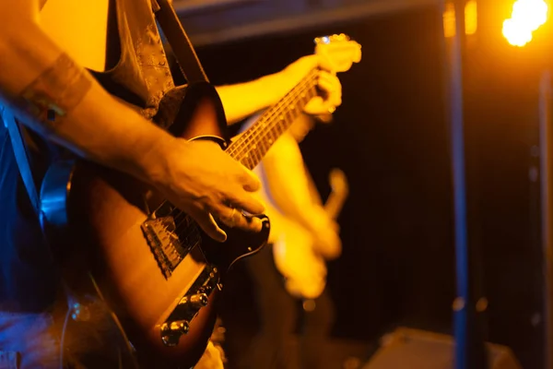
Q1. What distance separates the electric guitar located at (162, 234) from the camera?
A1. ~1.79 m.

